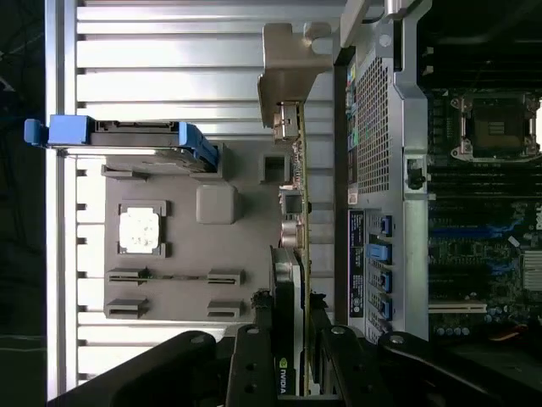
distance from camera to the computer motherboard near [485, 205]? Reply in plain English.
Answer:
It's roughly 36.7 cm from the lens.
